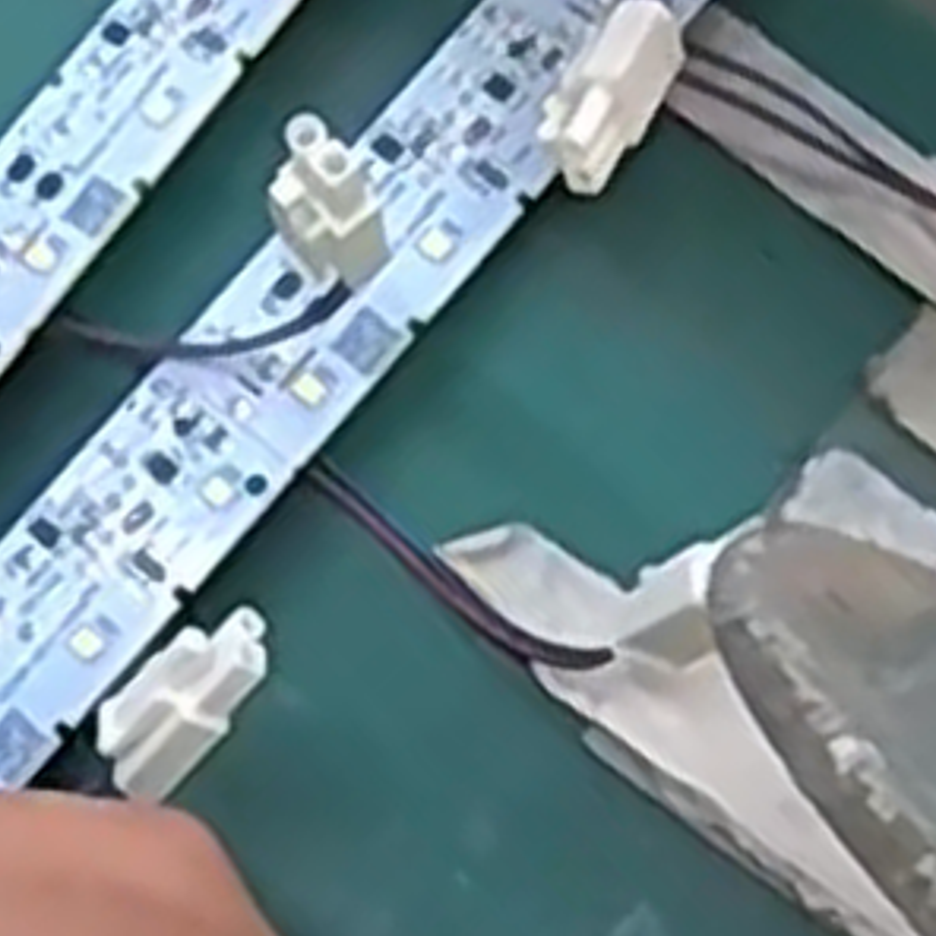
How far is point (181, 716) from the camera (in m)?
0.251
